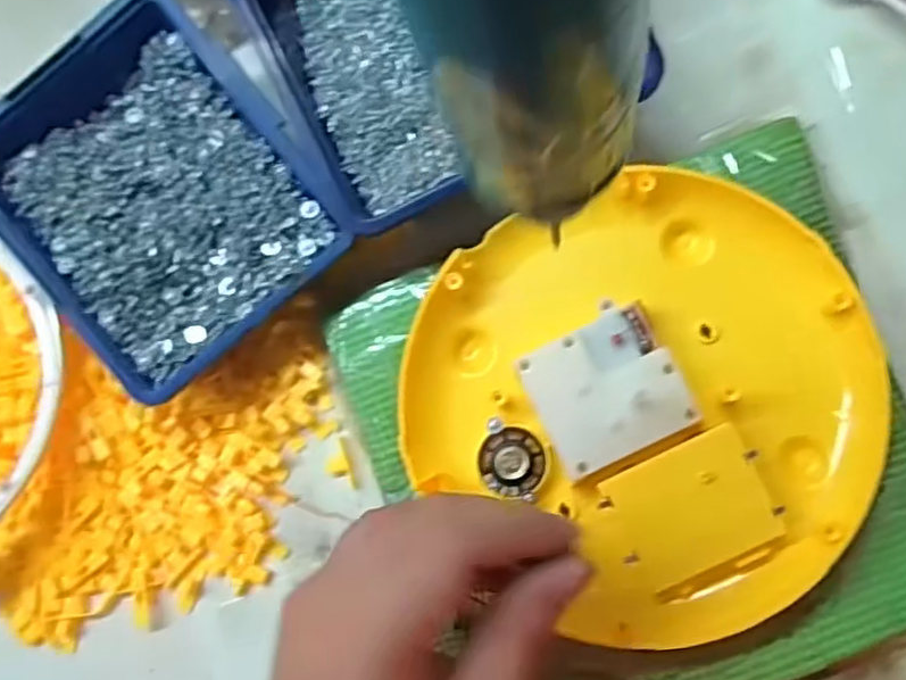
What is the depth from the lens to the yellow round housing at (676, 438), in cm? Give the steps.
Edge pixels: (397, 401), (894, 401)
Real size parallel to the image plane ~ 20.0 cm
Size in pixels = 894 - 397 = 497 px
Focal length ~ 760 px
Depth = focal length * real size / size in pixels = 760 * 20.0 / 497 = 30.6 cm
